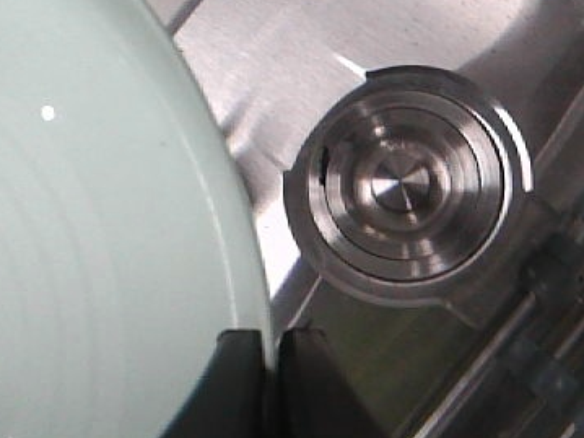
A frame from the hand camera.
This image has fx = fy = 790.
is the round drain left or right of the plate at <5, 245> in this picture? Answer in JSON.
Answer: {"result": "right"}
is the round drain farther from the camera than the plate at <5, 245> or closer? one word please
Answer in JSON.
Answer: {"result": "farther"}
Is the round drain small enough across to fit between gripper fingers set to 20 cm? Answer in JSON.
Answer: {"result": true}
